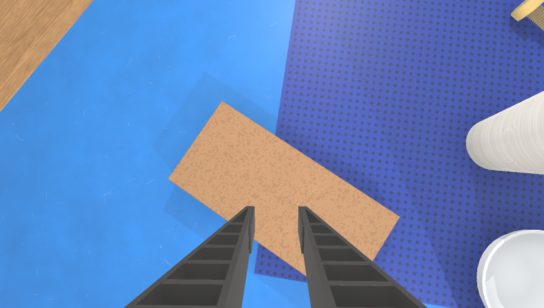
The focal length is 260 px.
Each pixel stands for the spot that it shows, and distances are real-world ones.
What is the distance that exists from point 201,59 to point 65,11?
1.570m

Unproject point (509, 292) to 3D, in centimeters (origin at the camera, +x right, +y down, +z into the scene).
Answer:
(25.7, 15.0, 28.5)

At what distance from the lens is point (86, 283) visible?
1.023ft

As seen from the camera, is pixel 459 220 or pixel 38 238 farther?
pixel 38 238

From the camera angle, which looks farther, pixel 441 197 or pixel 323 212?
pixel 441 197

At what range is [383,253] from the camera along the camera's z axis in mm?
299

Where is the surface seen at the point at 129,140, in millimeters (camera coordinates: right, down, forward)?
(-178, -16, 328)

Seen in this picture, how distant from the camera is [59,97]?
339 mm

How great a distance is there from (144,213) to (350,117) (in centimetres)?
27.5

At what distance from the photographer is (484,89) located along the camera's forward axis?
0.314m

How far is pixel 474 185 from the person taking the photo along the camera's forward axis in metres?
0.303

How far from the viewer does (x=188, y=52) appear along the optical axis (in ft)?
1.105

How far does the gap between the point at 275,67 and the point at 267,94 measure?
3.5 cm

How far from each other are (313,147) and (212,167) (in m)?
0.121

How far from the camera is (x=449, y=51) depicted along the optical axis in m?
0.321

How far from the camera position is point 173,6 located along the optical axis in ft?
1.131

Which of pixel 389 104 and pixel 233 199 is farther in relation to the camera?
pixel 389 104
